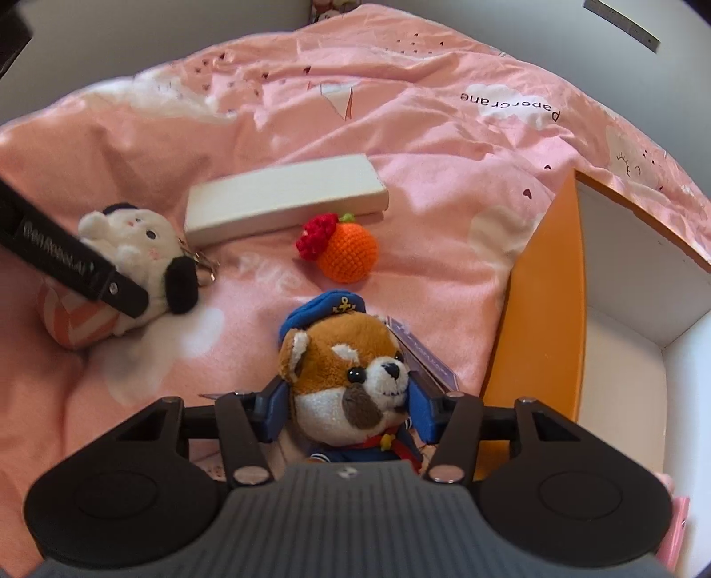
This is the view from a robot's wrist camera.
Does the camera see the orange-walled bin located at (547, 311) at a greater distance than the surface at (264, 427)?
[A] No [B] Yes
B
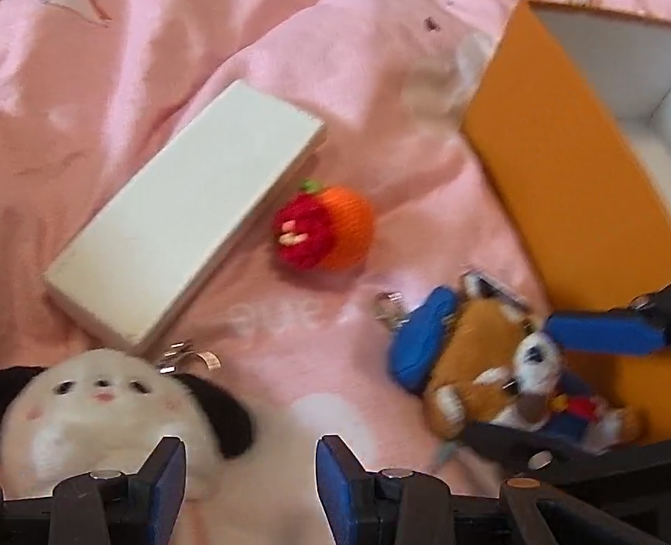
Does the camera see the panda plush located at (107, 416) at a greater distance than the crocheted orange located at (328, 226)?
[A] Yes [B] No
B
